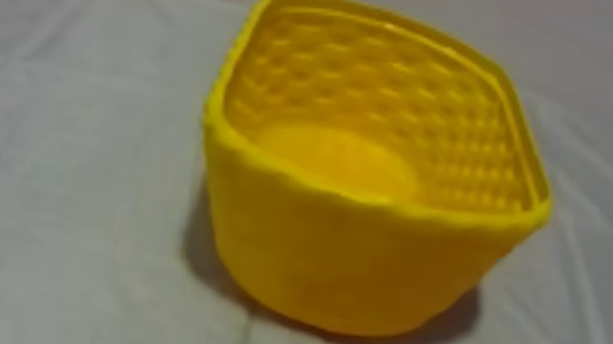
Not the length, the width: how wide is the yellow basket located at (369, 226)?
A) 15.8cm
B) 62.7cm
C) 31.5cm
A
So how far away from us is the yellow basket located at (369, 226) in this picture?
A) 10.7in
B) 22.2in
A
